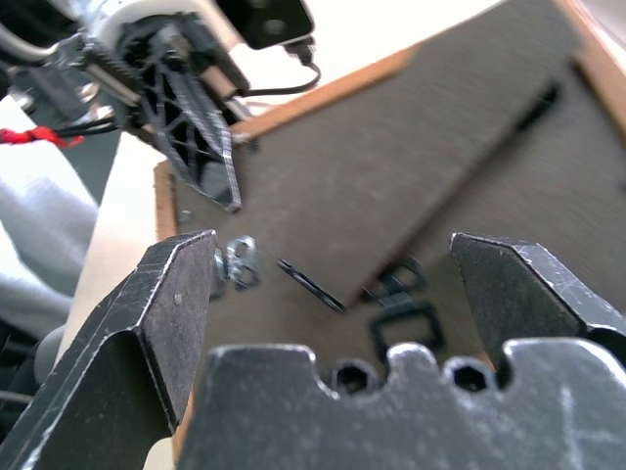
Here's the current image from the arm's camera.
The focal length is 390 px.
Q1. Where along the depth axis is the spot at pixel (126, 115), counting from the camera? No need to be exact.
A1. Around 17 cm.

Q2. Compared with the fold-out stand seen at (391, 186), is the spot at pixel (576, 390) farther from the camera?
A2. No.

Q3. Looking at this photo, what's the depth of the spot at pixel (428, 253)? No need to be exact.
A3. I'd say 12 cm.

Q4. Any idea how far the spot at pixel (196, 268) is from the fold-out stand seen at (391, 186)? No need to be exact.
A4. About 7 cm.

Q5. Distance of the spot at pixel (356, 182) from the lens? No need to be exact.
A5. Around 13 cm.

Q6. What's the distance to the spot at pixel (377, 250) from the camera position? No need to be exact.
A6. About 12 cm.

